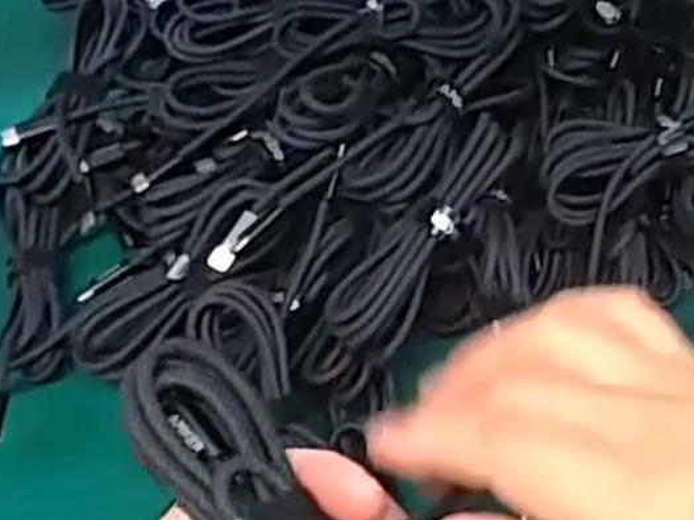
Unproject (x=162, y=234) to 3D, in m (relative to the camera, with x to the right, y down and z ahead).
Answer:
(-0.076, -0.010, 0.437)

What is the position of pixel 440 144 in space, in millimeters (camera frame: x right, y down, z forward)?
(40, -48, 412)

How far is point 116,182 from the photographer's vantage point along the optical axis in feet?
1.653

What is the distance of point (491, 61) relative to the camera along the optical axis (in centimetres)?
42.1

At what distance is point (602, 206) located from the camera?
39.6 centimetres

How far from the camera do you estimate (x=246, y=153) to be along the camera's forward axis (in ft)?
1.484

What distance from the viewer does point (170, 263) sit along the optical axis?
17.16 inches

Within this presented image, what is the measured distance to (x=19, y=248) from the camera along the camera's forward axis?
488 millimetres

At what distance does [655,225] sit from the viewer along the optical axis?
0.415 m

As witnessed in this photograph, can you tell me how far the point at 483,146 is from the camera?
390 mm

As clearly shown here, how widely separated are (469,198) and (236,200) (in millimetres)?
104

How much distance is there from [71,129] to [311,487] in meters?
0.297

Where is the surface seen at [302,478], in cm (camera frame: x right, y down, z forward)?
(-1.0, 5.3, 24.2)

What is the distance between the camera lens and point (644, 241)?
402 millimetres
